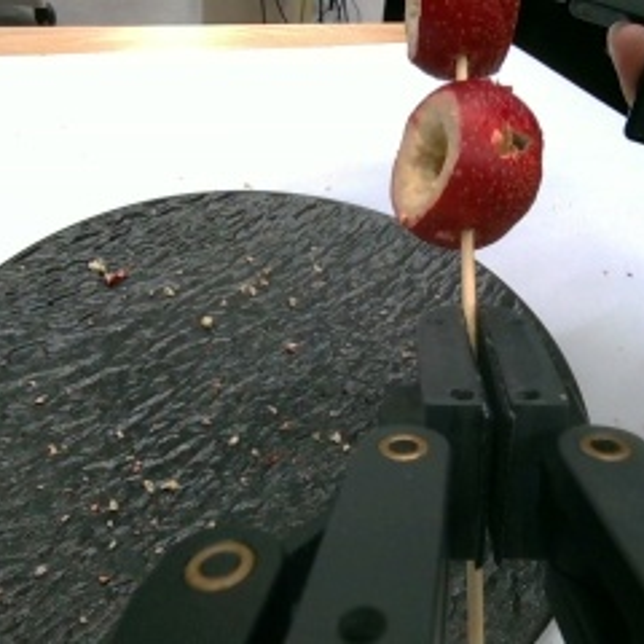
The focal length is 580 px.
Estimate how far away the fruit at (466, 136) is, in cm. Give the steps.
Physical size ≈ 2.2 cm
Edge pixels: (466, 81), (466, 229)
Size in pixels = 229 - 81 = 148 px
Depth = focal length * physical size / size in pixels = 580 * 2.2 / 148 = 8.6 cm
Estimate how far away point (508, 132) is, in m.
0.086
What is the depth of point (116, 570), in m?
0.145
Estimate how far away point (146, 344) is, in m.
0.199
